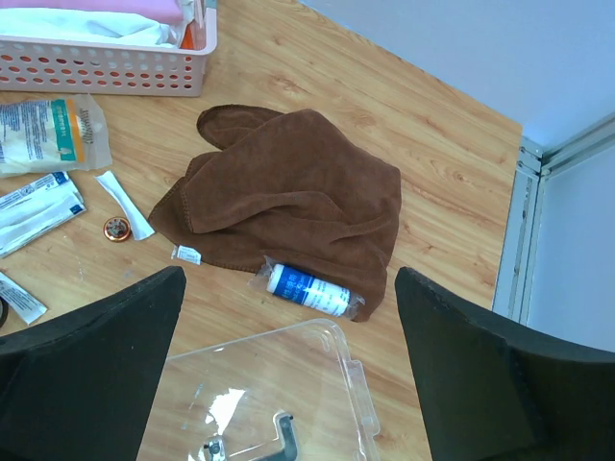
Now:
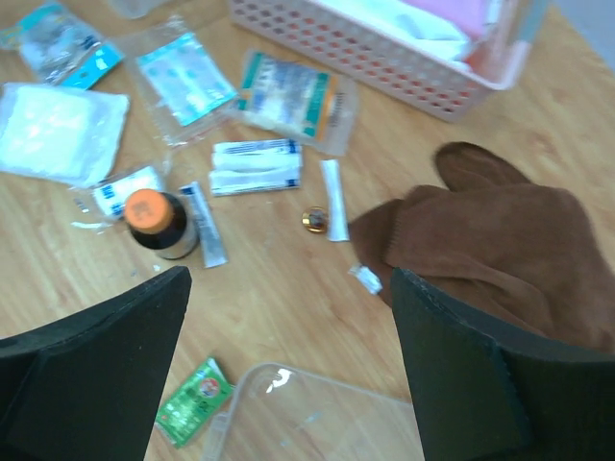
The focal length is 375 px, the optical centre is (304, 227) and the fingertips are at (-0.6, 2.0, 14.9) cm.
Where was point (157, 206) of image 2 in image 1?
out of view
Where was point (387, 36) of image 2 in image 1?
[87, 44]
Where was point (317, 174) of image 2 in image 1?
[99, 190]
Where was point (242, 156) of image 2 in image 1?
[11, 208]
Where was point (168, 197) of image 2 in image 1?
out of view
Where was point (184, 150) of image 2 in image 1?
out of view
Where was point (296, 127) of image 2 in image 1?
[52, 158]
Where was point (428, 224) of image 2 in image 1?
[212, 185]
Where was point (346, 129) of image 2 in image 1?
[105, 140]
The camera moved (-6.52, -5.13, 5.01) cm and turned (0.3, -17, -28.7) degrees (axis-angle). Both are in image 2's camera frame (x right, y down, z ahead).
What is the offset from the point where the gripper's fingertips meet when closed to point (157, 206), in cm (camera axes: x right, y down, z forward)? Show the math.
Match in image 1: out of view, so can't triangulate
Depth ~ 25.2 cm
Right of the camera = (x - centre x) * depth / focal length = (157 - 304) * 25.2 / 375 = -9.9 cm
Down from the camera = (y - centre y) * depth / focal length = (206 - 227) * 25.2 / 375 = -1.4 cm
Offset = (right, down, depth) - fingertips = (-9.9, -1.4, 25.2) - (-0.6, 2.0, 14.9) = (-9.3, -3.4, 10.3) cm
Would closing now pinch that exact spot? no
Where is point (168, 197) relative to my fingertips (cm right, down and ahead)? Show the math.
Match in image 1: out of view, so can't triangulate
Depth ~ 27.7 cm
Right of the camera = (x - centre x) * depth / focal length = (168 - 304) * 27.7 / 375 = -10.0 cm
Down from the camera = (y - centre y) * depth / focal length = (197 - 227) * 27.7 / 375 = -2.2 cm
Offset = (right, down, depth) - fingertips = (-10.0, -2.2, 27.7) - (-0.6, 2.0, 14.9) = (-9.4, -4.2, 12.8) cm
Would closing now pinch that exact spot? no
